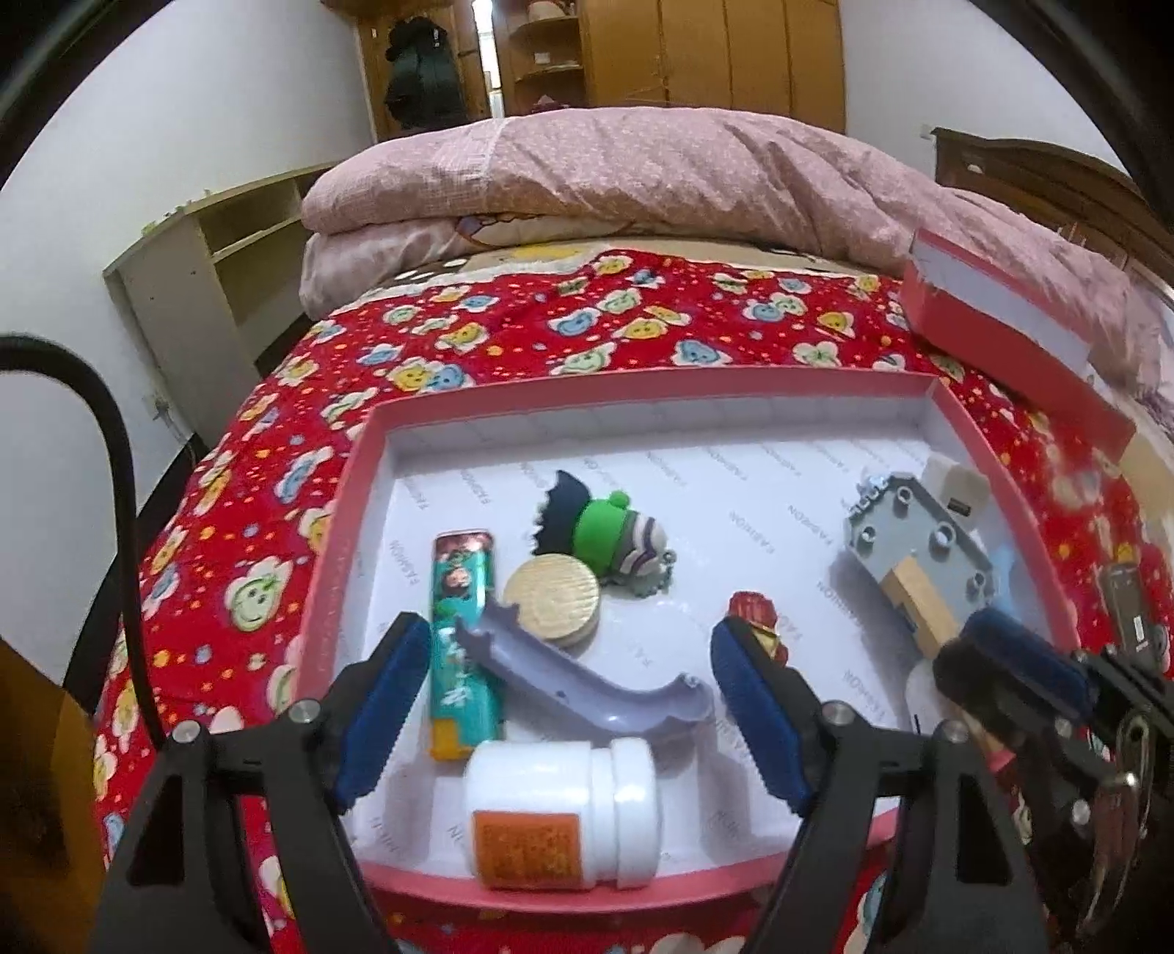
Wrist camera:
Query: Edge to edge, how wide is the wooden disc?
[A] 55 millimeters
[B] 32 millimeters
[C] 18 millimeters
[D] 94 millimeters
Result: B
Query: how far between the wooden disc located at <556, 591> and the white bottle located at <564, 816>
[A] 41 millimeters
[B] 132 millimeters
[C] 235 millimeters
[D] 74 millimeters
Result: D
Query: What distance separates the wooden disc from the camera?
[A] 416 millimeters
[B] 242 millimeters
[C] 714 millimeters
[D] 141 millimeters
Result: D
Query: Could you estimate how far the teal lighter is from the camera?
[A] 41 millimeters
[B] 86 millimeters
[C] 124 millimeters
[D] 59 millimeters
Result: C
